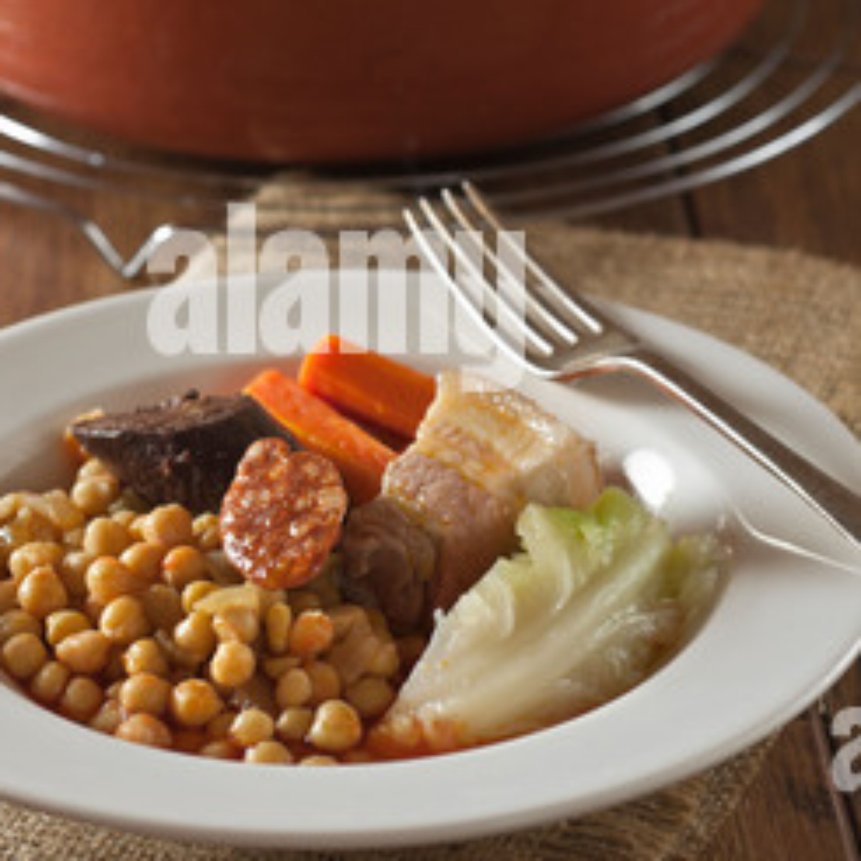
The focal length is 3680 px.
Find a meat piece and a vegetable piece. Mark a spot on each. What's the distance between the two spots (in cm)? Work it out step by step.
Meat piece: at (460, 498), depth ≈ 87.7 cm
Vegetable piece: at (558, 628), depth ≈ 84.8 cm
Difference across the image ≈ 3.6 cm
Depth difference = 87.7 − 84.8 = 2.9 cm
Total distance = √(difference across the image² + depth difference²) = √(3.6² + 2.9²) = 4.6 cm
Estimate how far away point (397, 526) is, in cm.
87.0
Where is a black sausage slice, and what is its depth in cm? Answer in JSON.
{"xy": [180, 446], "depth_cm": 89.0}
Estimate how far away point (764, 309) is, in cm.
107.4
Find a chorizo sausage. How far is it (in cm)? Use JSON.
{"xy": [281, 516], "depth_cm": 86.6}
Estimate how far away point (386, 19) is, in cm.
109.1
